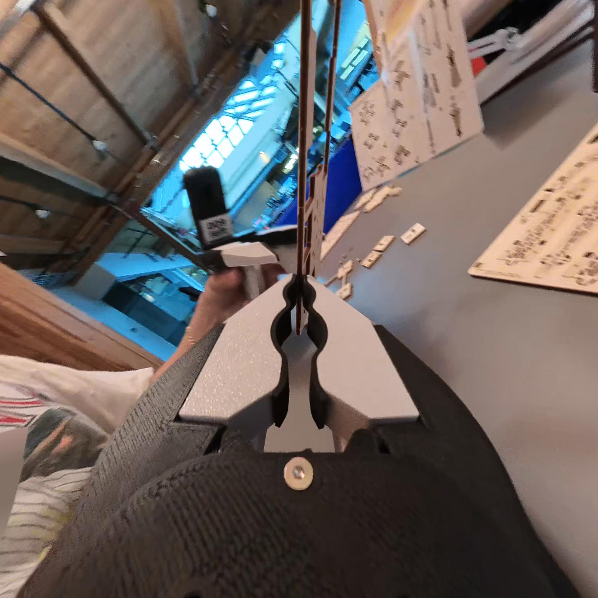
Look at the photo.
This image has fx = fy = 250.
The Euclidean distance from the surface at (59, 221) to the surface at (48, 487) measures 219 inches.
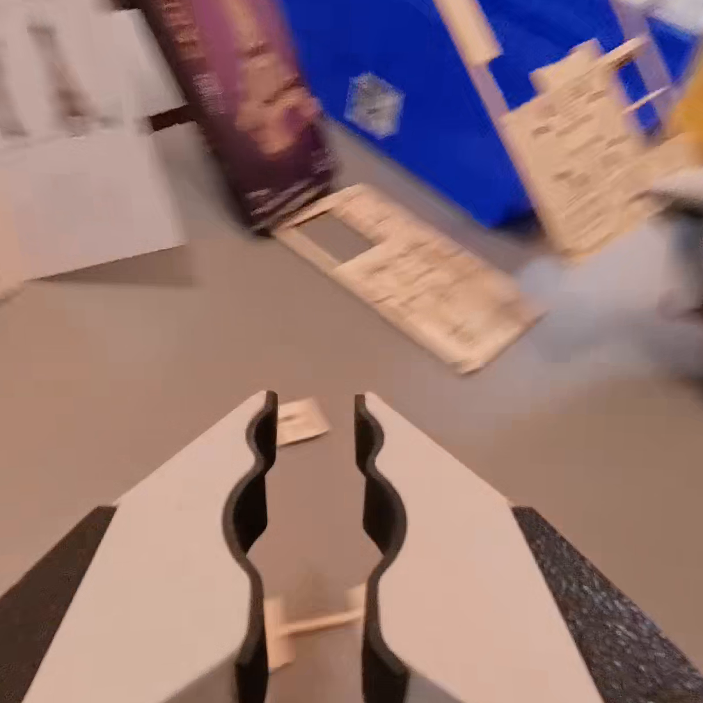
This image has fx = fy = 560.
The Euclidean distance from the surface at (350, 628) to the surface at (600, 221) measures 9 inches.
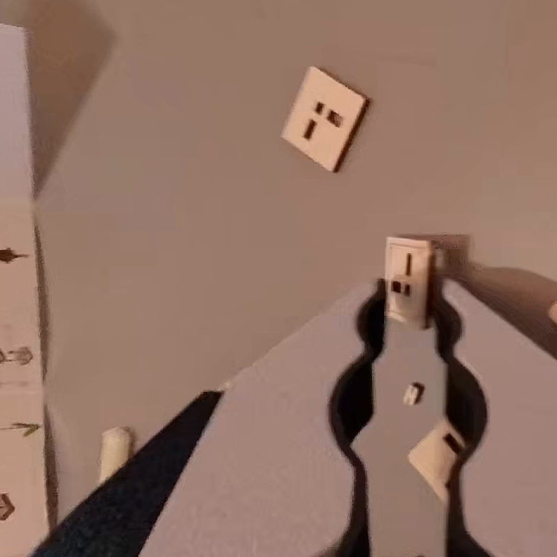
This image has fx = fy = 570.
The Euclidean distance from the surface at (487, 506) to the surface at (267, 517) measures 1 inch.
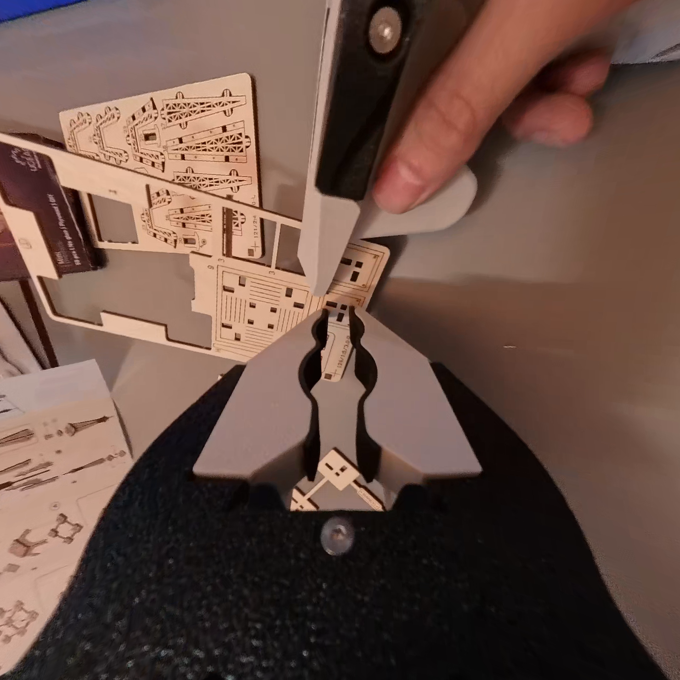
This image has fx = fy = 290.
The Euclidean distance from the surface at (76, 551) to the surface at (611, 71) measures 21 inches.
